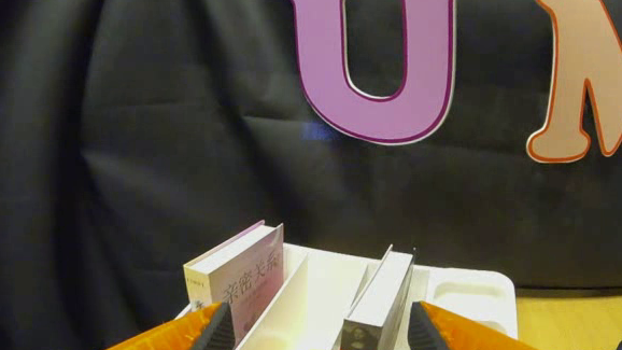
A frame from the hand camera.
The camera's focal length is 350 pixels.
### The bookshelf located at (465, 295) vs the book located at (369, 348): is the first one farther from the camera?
Yes.

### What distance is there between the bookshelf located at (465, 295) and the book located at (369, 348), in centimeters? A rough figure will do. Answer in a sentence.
Taking depth into account, the bookshelf located at (465, 295) and the book located at (369, 348) are 20 cm apart.

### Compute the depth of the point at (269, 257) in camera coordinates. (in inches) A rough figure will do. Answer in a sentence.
The range from the camera to the point at (269, 257) is 16 in.

